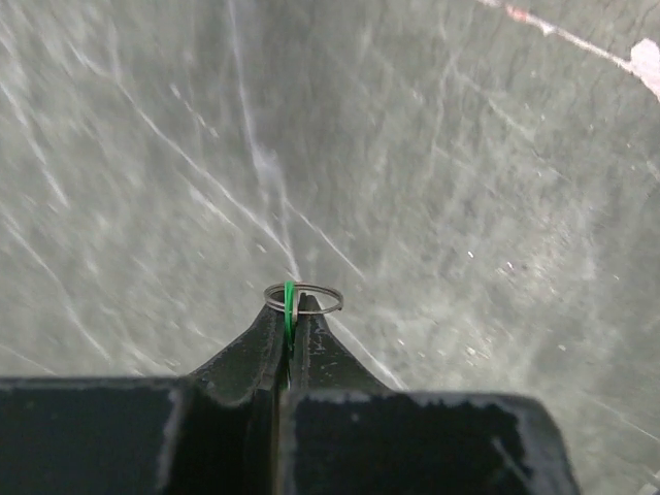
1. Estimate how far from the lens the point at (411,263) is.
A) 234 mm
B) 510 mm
A
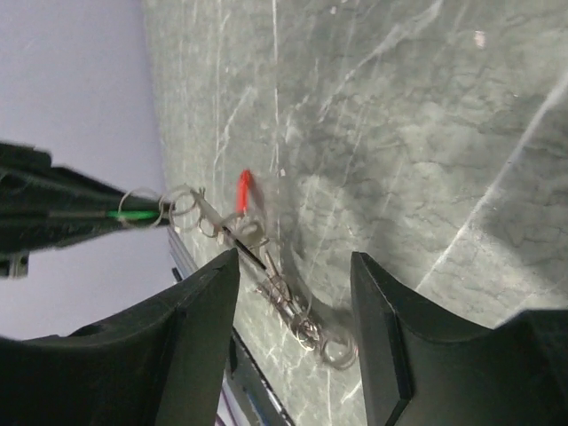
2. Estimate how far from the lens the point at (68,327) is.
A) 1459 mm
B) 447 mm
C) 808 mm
C
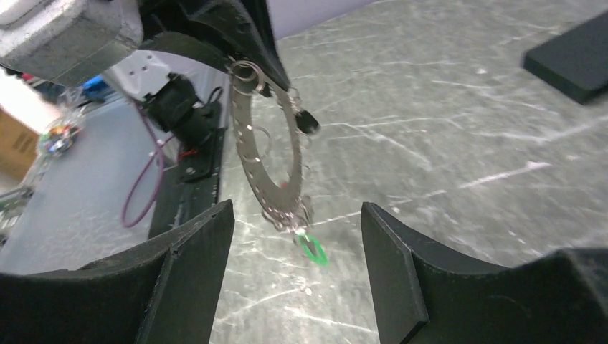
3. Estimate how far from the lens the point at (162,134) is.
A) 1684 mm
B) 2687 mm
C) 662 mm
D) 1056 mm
C
